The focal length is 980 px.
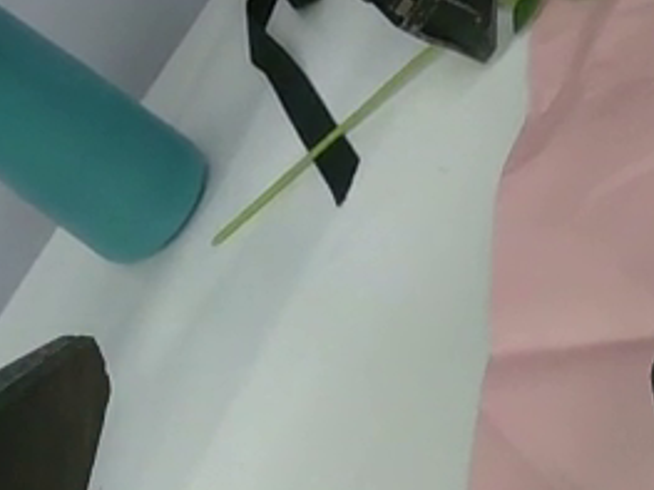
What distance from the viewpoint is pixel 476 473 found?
40.6 cm

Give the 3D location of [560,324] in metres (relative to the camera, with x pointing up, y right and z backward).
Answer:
(-0.035, 0.102, -0.417)

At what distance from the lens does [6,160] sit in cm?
58.9

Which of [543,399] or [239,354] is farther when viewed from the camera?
[239,354]

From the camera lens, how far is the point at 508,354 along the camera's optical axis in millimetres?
427

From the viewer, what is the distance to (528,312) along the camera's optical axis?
0.431m

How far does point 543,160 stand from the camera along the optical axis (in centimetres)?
46.4

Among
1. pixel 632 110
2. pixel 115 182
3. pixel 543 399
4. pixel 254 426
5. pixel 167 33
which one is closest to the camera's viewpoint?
pixel 543 399

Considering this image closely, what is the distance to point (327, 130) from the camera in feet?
1.992

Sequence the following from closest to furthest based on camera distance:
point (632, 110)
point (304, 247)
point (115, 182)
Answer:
point (632, 110), point (304, 247), point (115, 182)

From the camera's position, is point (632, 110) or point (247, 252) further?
point (247, 252)

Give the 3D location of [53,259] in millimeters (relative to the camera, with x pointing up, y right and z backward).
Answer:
(-11, -205, -743)

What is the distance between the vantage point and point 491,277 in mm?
453

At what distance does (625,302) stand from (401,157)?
18.5 cm

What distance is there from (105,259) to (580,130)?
0.347 m

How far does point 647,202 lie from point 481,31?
0.469 feet

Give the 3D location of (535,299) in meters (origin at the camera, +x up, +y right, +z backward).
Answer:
(-0.025, 0.094, -0.432)

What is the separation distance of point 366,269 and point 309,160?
10.9 centimetres

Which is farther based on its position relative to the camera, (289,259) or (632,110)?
(289,259)

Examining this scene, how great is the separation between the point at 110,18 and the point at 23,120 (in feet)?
0.827

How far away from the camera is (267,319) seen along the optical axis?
54.9 centimetres

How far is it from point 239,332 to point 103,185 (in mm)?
134

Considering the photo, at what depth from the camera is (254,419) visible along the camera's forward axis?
0.515 metres
